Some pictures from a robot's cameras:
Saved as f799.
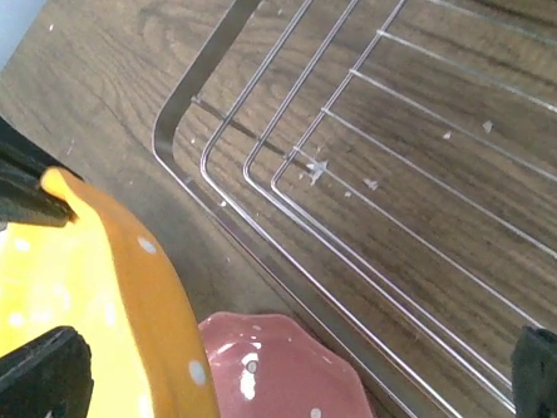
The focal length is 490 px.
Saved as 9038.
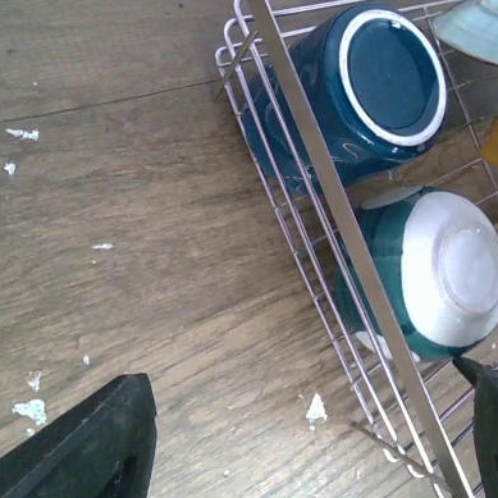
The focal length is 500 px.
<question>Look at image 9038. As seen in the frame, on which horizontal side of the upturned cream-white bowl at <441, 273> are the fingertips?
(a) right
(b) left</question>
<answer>b</answer>
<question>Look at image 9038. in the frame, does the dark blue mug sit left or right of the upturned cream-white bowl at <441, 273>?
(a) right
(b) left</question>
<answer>b</answer>
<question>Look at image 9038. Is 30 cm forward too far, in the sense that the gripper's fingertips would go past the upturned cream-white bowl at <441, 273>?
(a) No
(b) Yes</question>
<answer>b</answer>
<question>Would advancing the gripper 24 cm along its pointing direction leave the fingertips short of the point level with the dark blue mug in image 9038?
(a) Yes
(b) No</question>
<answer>b</answer>
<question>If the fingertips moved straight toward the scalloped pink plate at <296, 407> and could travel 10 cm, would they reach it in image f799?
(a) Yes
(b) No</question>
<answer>b</answer>
